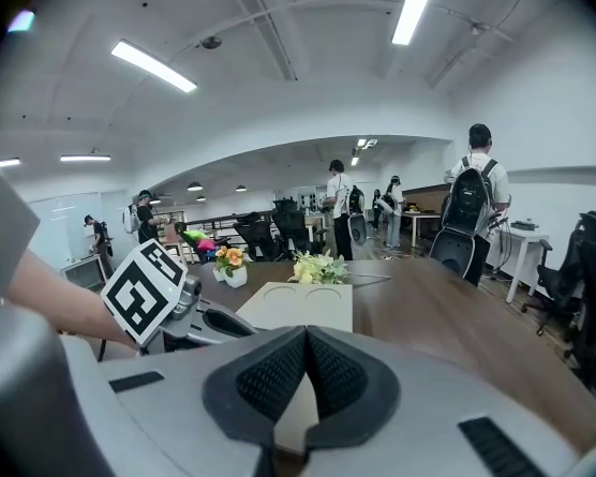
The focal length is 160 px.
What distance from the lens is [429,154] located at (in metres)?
2.686

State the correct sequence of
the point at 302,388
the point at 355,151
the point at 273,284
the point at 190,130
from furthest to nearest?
the point at 355,151
the point at 190,130
the point at 273,284
the point at 302,388

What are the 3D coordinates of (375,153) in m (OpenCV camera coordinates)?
(2.497, -2.821, 4.652)

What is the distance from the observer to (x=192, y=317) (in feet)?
0.506

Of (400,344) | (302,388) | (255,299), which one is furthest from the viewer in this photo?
(255,299)

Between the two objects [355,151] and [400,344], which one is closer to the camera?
[400,344]

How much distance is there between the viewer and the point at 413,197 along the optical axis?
3.754m

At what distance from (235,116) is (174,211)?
4.071 meters

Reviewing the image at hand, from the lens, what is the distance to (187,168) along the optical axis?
3073 mm

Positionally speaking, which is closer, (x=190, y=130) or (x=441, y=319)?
(x=441, y=319)

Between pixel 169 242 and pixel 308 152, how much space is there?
12.563 feet

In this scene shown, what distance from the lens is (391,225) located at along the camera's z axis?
3227 millimetres

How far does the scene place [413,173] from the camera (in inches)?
138.12

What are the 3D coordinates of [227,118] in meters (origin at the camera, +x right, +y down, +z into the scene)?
(-1.376, -2.318, 2.637)

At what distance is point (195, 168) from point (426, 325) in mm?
4132

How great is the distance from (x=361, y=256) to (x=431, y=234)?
150.1cm

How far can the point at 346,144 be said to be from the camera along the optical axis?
4012mm

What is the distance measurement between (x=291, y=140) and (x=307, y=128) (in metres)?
0.340

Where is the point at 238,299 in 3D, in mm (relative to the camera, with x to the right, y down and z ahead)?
(-185, 185, 464)

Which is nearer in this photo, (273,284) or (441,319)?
(441,319)

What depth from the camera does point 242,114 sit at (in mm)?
2567

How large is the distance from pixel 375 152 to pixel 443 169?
9.093 feet

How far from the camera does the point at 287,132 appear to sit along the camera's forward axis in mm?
2488
